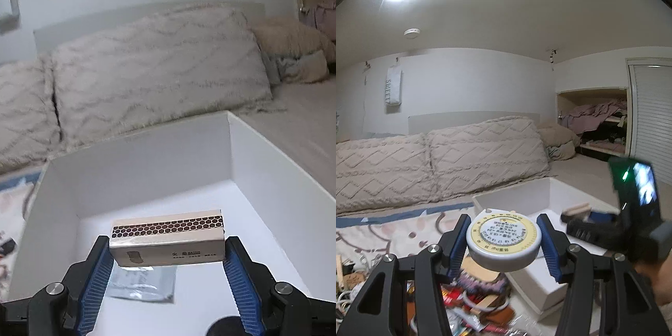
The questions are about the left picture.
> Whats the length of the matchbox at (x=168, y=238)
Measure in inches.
2.1 inches
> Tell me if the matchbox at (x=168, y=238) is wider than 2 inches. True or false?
false
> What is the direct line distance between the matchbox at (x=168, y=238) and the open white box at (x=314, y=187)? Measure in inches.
5.6 inches
